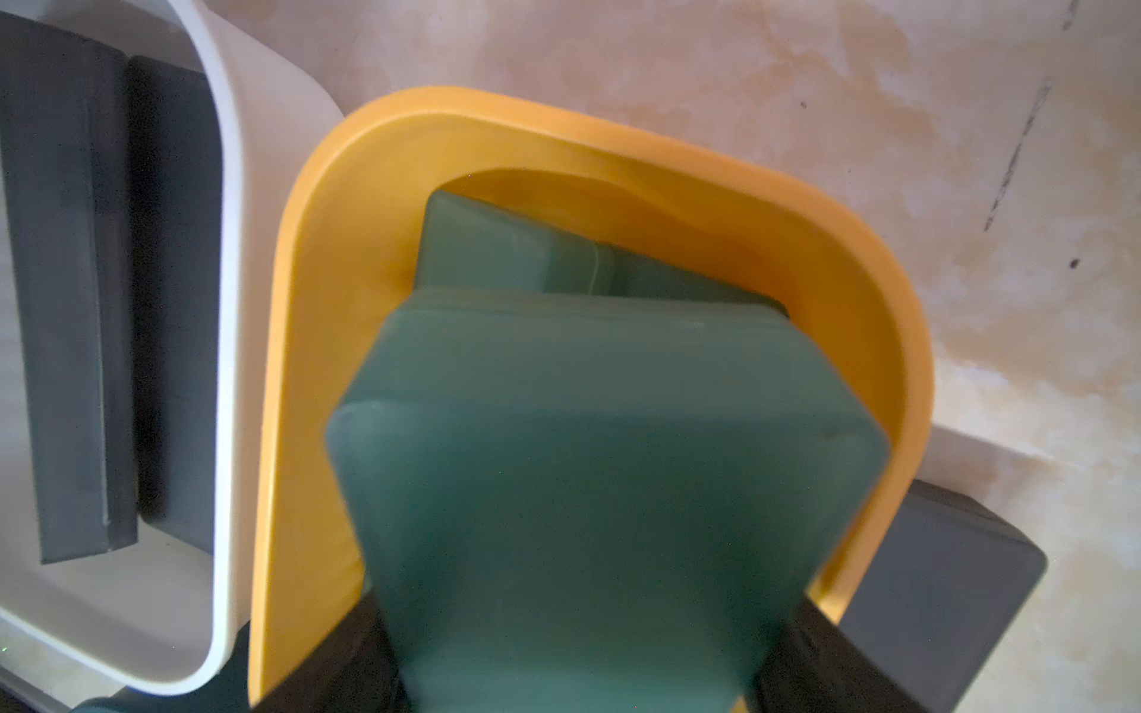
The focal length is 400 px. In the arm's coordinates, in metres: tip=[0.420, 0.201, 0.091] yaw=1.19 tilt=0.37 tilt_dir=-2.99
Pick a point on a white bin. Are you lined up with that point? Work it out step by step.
White bin: pixel (144, 610)
Going straight down, the gripper lands at: (612, 447)
Offset right in the picture ~ -0.212 m
Offset up in the picture ~ -0.076 m
Picture right, in the arm's axes = (cos(yaw), sin(yaw)) = (cos(1.19), sin(1.19)) = (0.372, 0.928)
Picture up, in the arm's axes = (-sin(yaw), cos(yaw)) = (-0.928, 0.372)
Move = offset right * picture right + offset up * picture up = -0.212 * (0.372, 0.928) + (-0.076) * (-0.928, 0.372) = (-0.008, -0.225) m
Goal = tip + move = (0.420, 0.201) + (-0.008, -0.225) = (0.412, -0.024) m
Length of the move = sqrt((-0.008)**2 + (-0.225)**2) = 0.225 m
Lined up (within 0.02 m)? 0.225 >= 0.02, so no
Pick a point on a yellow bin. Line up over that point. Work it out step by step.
Yellow bin: pixel (378, 167)
Going straight down, the gripper lands at: (612, 447)
Offset right in the picture ~ -0.059 m
Offset up in the picture ~ 0.095 m
Picture right, in the arm's axes = (cos(yaw), sin(yaw)) = (cos(1.19), sin(1.19)) = (0.372, 0.928)
Picture up, in the arm's axes = (-sin(yaw), cos(yaw)) = (-0.928, 0.372)
Move = offset right * picture right + offset up * picture up = -0.059 * (0.372, 0.928) + 0.095 * (-0.928, 0.372) = (-0.110, -0.019) m
Goal = tip + move = (0.420, 0.201) + (-0.110, -0.019) = (0.310, 0.182) m
Length of the move = sqrt((-0.110)**2 + (-0.019)**2) = 0.112 m
Lined up already (within 0.02 m)? 0.112 >= 0.02, so no
